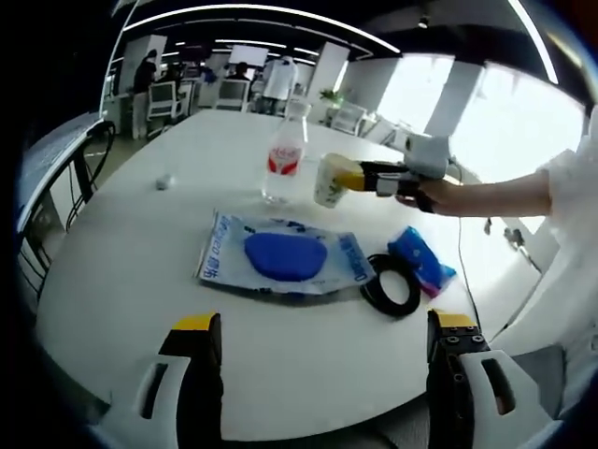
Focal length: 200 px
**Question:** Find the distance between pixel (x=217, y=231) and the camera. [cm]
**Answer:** approx. 22.4 cm

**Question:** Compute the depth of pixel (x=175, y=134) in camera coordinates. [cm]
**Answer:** approx. 47.0 cm

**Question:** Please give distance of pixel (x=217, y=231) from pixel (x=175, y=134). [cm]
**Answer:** approx. 53.1 cm

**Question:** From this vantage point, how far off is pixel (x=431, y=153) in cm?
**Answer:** approx. 25.3 cm

